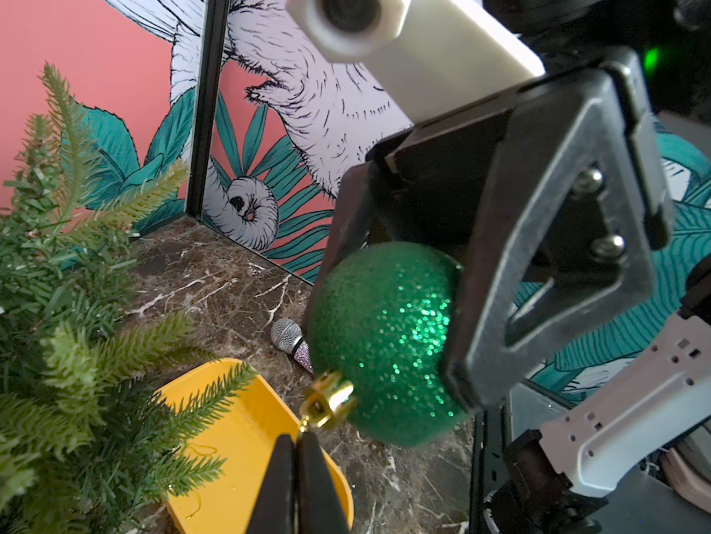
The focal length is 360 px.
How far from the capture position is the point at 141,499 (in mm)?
199

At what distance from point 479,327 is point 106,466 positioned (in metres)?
0.214

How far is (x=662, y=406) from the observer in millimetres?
370

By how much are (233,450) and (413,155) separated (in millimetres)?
447

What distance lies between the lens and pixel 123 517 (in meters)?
0.193

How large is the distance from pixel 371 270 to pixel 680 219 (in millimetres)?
705

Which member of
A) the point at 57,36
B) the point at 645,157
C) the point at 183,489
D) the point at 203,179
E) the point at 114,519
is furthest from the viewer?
the point at 203,179

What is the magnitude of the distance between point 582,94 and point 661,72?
0.108 m

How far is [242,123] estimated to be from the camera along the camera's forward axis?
75.4 centimetres

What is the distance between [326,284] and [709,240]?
2.399 ft

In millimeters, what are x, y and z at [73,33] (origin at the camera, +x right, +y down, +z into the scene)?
(-414, -324, 453)

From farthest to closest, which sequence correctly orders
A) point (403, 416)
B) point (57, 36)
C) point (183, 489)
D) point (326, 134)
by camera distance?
1. point (326, 134)
2. point (57, 36)
3. point (183, 489)
4. point (403, 416)

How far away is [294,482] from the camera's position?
3.03 inches

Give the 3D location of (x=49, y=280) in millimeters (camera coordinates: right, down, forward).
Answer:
(-134, 6, 138)

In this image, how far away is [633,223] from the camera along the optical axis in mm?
116

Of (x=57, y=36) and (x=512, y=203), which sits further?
(x=57, y=36)

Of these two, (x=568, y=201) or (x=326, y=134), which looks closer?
(x=568, y=201)

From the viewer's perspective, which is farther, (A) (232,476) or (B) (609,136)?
(A) (232,476)

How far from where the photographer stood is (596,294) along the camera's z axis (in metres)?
0.114

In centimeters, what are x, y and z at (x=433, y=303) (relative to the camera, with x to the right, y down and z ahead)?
(1.8, 0.8, 9.6)

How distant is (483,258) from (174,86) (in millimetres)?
773

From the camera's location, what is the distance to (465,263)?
3.95 inches

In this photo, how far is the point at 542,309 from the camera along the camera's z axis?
11.0 centimetres
